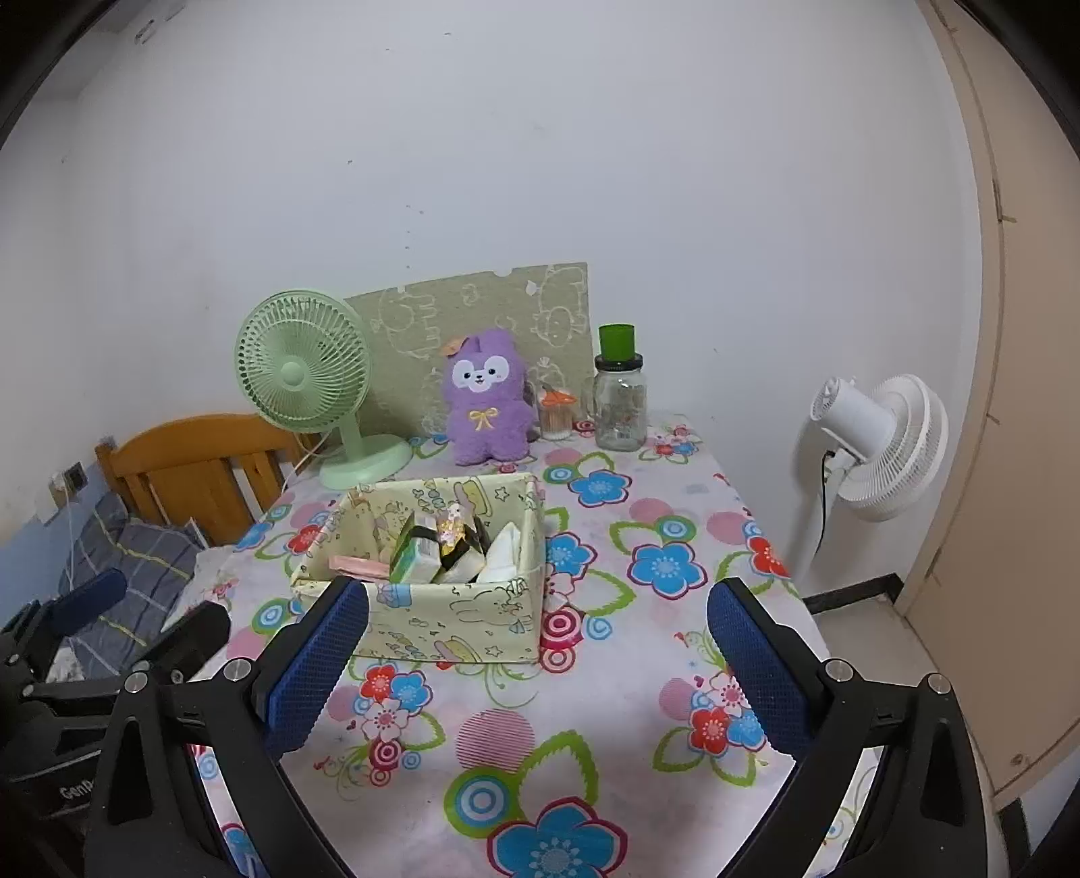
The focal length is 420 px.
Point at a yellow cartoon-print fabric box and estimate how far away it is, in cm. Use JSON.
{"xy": [478, 620], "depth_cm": 28.7}
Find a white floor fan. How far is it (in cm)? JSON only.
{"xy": [890, 434], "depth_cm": 53.2}
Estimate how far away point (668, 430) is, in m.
0.674
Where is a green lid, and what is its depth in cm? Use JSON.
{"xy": [616, 336], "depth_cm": 55.9}
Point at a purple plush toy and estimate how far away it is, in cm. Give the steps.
Location: (489, 419)
Endpoints: (446, 399), (522, 392)
Apparent size = sqrt((522 - 446)^2 + (399 - 392)^2) = 76 px
Actual size ≈ 12.2 cm
Distance from the camera = focal length * actual size / apparent size = 420 * 12.2 / 76 = 67.4 cm
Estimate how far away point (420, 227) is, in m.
0.606
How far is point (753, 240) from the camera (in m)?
0.596
